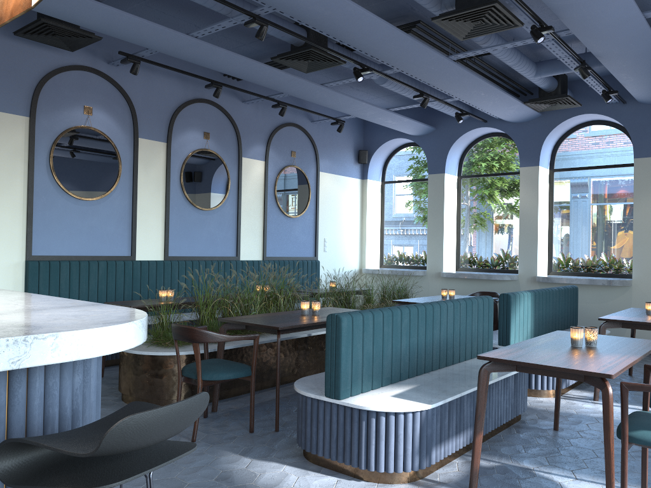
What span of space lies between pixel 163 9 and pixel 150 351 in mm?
3760

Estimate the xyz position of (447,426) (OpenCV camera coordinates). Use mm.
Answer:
(747, 1115, 3440)

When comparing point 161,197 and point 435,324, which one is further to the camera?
point 161,197

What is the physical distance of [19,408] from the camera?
1602 millimetres

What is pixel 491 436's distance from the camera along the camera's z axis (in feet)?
13.3

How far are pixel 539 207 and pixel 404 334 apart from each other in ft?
18.7

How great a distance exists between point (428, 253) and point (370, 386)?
21.3ft

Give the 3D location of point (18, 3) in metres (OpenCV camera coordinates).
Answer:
(-1.17, -0.92, 2.15)

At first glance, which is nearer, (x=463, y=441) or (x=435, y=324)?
(x=463, y=441)

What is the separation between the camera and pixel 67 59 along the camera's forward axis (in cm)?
633

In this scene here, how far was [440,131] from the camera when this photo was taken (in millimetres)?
9706

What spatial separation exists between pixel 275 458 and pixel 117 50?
537 centimetres

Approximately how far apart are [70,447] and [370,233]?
9.58 meters

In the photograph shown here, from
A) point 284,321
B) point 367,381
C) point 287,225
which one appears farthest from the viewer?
point 287,225

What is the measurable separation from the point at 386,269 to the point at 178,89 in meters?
4.89

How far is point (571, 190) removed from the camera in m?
8.79

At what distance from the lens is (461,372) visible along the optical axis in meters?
4.15

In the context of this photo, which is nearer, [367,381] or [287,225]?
[367,381]

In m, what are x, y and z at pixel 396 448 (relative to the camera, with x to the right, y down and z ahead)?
(0.40, 1.15, 3.18)

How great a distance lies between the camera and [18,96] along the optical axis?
593 centimetres

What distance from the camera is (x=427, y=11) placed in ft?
19.8

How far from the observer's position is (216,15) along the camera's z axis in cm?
624

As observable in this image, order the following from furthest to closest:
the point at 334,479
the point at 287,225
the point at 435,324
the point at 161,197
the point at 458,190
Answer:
the point at 458,190
the point at 287,225
the point at 161,197
the point at 435,324
the point at 334,479
